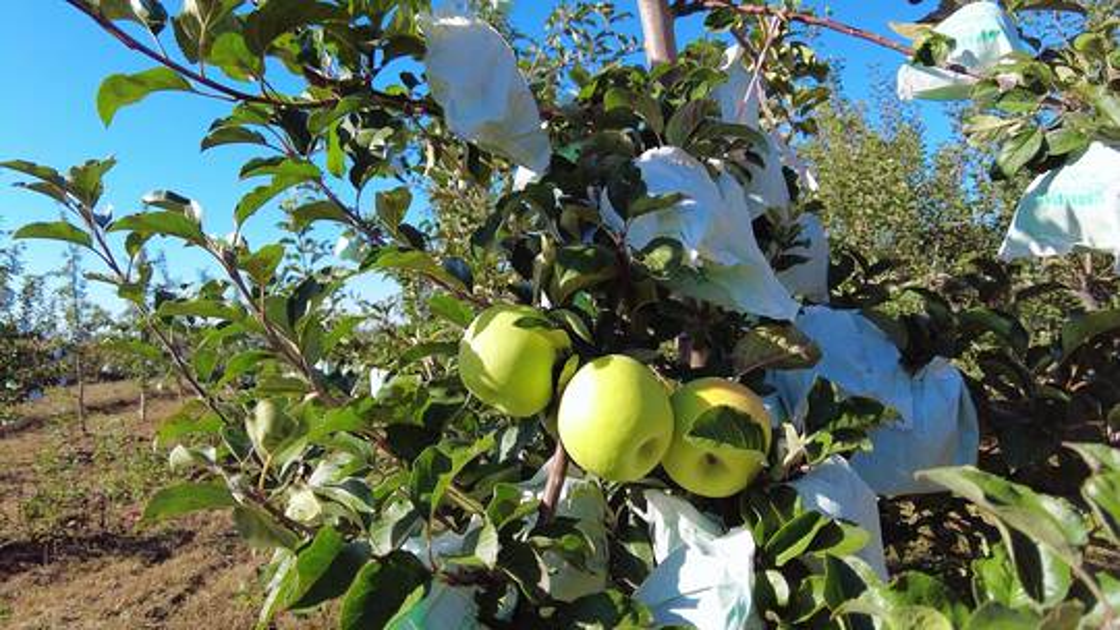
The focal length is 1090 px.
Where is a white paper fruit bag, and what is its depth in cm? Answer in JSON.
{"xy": [894, 388], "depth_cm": 89.7}
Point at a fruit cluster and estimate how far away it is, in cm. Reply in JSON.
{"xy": [608, 405], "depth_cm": 66.7}
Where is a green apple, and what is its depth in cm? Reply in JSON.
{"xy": [614, 419], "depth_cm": 66.7}
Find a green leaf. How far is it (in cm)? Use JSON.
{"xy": [1017, 508], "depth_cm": 47.7}
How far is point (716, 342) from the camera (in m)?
0.87
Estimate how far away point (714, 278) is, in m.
0.76
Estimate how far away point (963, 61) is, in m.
0.92
